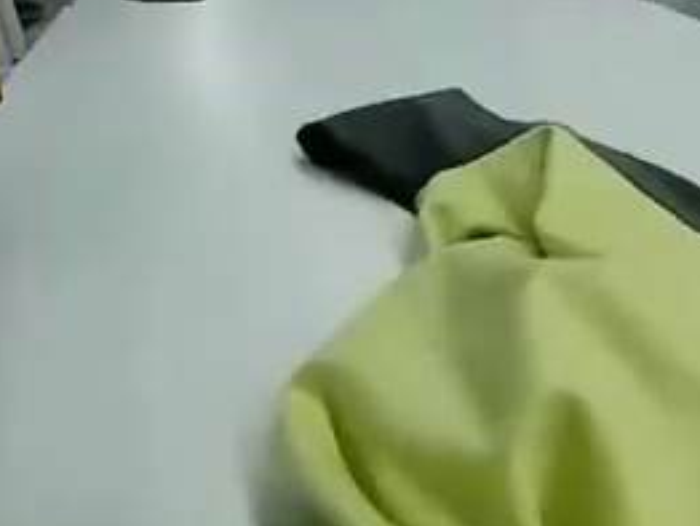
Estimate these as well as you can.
Q: Please compare the spot at (x=452, y=500) and the white counter seen at (x=70, y=324) and say which is nearer to the camera.
A: The spot at (x=452, y=500) is in front.
Q: Could you tell me how far apart the spot at (x=452, y=500) and the spot at (x=332, y=254) really are?
A: I'd say 13.8 cm.
Q: How far off is the white counter seen at (x=70, y=324) from the spot at (x=76, y=353)?
A: About 1.9 cm, straight-line.
Q: the depth at the spot at (x=76, y=353)?
A: About 19.6 cm.
